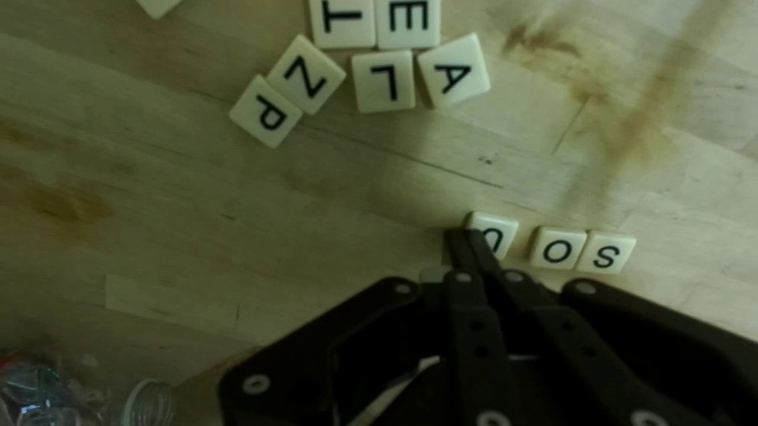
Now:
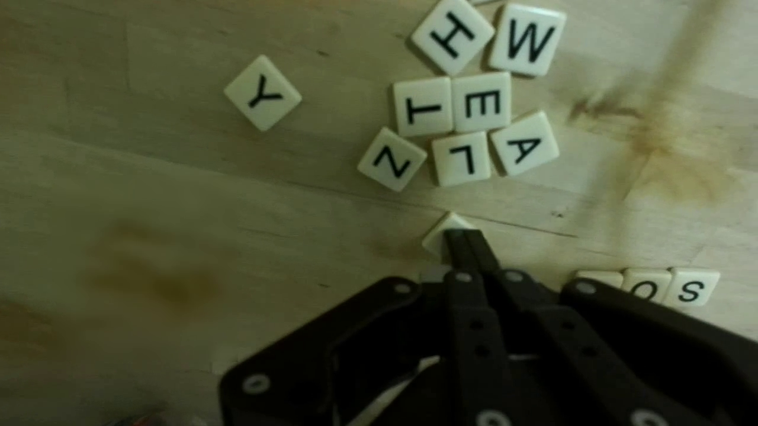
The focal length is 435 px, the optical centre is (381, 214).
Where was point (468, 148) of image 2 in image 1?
[391, 68]
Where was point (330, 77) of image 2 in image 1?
out of view
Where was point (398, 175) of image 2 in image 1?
[312, 94]
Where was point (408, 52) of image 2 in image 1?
out of view
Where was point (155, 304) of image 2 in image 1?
[36, 222]
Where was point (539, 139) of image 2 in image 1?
[469, 67]
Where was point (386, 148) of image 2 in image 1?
[299, 59]
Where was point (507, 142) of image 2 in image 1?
[434, 66]
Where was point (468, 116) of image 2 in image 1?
[392, 29]
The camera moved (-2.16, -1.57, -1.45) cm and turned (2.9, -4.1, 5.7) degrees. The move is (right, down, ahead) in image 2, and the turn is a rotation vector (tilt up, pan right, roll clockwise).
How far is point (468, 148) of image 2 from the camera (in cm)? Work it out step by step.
Match in image 1: (391, 68)
Lens distortion: small
With the camera's turn undone = (391, 68) rotated by (-2.9, 4.1, -5.7) degrees = (408, 90)
Parallax in x = 408 − 468 = -60 px
Pixels from centre = 408 − 381 = 27 px
Depth = (focal length × move right − pixels from centre × move ahead) / parallax = (435 × (-2.16) − 27 × (-1.45)) / (-60) = (-939.6 − (-39.15)) / (-60) = -900.45 / (-60) = 15.0 cm
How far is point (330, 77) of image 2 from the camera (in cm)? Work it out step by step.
Match in image 1: out of view, so can't triangulate
Estimated depth ≈ 14.4 cm
